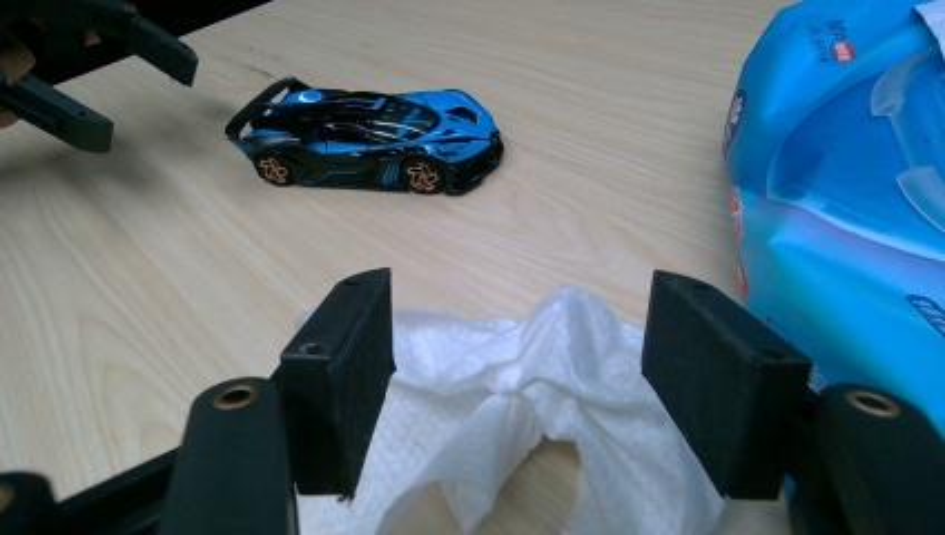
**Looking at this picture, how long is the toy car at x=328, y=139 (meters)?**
0.155 m end to end.

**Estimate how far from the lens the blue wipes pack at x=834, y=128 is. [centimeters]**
Its depth is about 15.0 cm.

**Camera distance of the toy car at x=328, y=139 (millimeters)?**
262 mm or so.

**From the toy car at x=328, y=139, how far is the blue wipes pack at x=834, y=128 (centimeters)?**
approx 22.3 cm

